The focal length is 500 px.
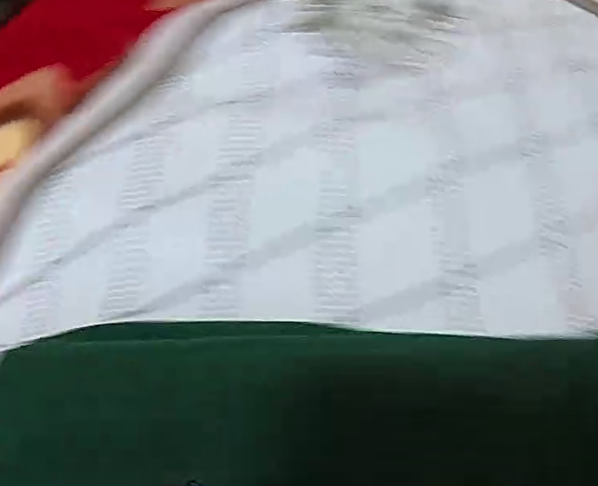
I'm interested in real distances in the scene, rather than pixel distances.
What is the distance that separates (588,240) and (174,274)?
22.5 cm

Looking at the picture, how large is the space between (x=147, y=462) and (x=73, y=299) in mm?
129

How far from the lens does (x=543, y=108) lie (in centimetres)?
28.9

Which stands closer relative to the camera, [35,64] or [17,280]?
[17,280]

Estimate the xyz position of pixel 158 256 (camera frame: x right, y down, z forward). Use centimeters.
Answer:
(-7.8, 0.5, 26.9)

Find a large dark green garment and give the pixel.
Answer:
[494, 433]

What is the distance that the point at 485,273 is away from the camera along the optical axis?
23.8 centimetres

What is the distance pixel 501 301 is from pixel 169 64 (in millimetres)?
284

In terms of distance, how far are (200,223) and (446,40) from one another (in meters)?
0.217

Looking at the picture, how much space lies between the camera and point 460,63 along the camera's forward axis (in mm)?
321

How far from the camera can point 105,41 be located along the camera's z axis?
37.1 cm

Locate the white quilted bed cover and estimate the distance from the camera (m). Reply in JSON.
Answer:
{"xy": [380, 172], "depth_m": 0.280}

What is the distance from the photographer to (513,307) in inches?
8.92

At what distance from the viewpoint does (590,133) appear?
0.274 metres

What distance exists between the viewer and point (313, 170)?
0.285 metres

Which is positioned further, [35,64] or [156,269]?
[35,64]

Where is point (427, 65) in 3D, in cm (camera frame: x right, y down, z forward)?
(8.2, -12.5, 32.2)

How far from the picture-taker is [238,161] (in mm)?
294
